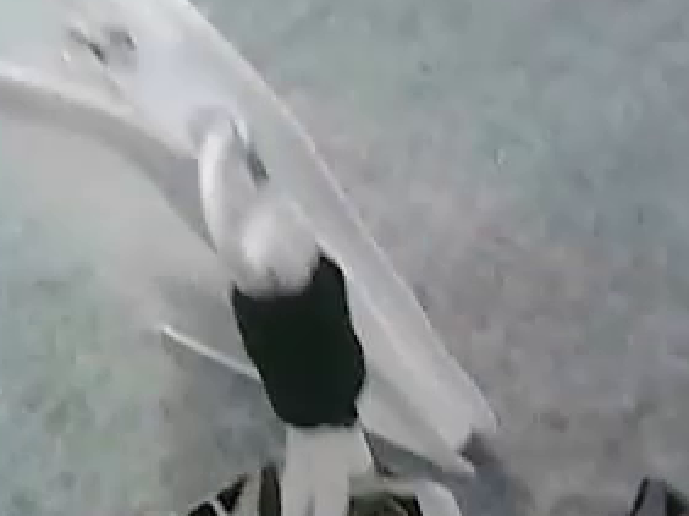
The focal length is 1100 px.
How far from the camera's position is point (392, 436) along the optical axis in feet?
0.99

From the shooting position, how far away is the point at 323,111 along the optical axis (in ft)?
1.35

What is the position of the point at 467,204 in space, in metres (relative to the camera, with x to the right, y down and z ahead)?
(0.041, -0.018, 0.365)

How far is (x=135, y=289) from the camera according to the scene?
0.36m

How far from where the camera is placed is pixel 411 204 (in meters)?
0.37

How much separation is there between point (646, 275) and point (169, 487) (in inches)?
6.06

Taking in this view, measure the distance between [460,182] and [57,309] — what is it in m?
0.14

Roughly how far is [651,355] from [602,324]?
0.02 meters

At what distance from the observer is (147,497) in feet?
1.00

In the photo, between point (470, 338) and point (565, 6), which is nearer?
point (470, 338)

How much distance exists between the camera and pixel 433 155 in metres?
0.39

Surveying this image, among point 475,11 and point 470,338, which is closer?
point 470,338

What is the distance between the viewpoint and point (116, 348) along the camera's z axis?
347 millimetres

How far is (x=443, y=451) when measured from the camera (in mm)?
298

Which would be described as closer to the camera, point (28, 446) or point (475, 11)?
point (28, 446)

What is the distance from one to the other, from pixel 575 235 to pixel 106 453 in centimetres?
15.8

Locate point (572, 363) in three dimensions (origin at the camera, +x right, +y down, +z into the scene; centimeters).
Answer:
(6.6, 3.0, 31.4)

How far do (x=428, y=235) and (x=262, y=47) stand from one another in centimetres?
13.5

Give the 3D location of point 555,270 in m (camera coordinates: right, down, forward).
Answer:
(0.065, 0.004, 0.339)

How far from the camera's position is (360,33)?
0.44 m

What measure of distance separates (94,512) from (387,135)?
168 millimetres
